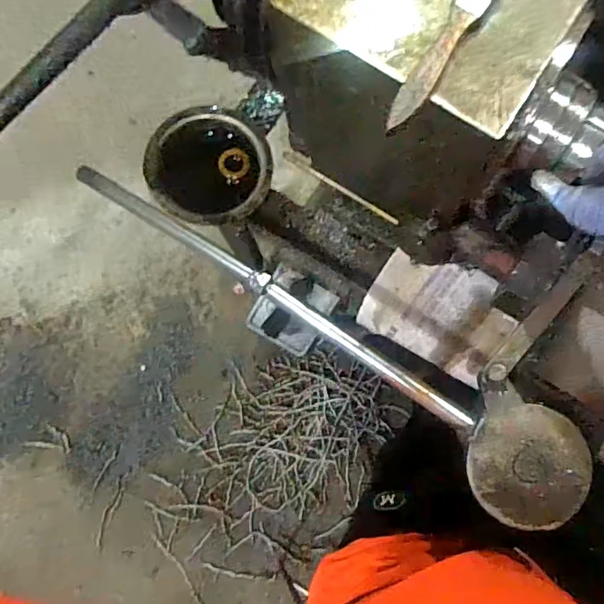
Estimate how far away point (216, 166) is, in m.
0.544
